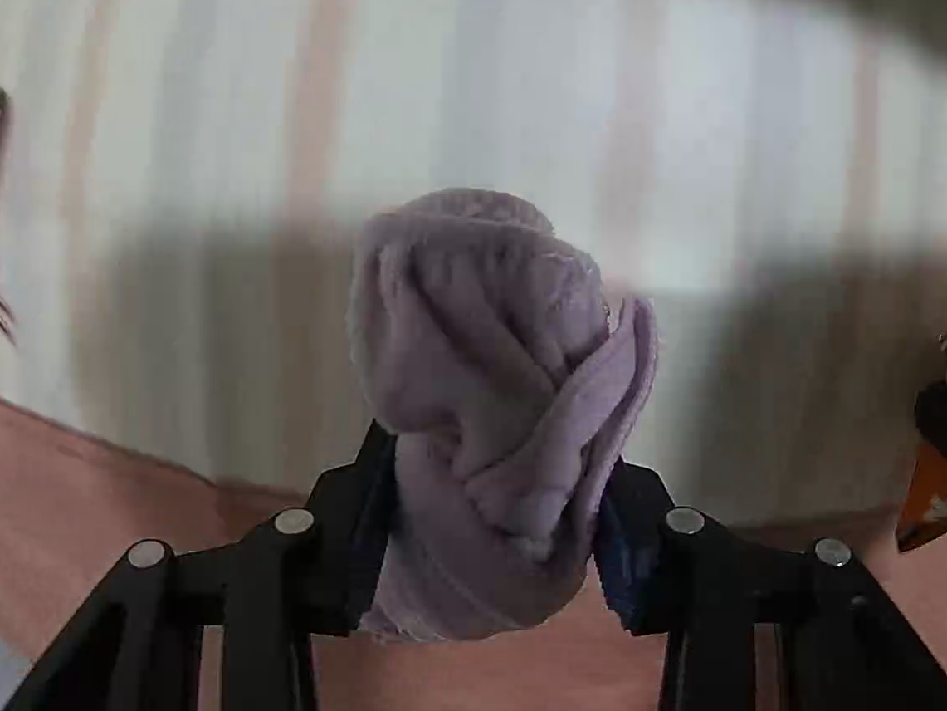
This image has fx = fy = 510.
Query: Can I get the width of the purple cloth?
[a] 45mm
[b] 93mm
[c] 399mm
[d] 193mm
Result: a
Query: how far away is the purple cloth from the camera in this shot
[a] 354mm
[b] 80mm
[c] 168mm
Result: b
